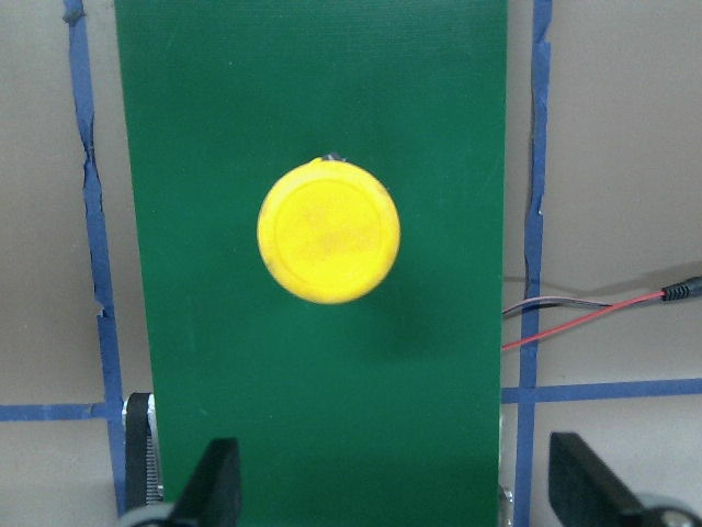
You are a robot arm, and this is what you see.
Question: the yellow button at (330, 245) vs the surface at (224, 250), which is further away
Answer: The surface at (224, 250).

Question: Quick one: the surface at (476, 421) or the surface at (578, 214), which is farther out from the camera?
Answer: The surface at (578, 214).

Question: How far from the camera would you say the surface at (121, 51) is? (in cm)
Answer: 18.9 cm.

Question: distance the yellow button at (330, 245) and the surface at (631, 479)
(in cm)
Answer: 26.6 cm.

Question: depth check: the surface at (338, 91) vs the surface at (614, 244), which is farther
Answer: The surface at (614, 244).

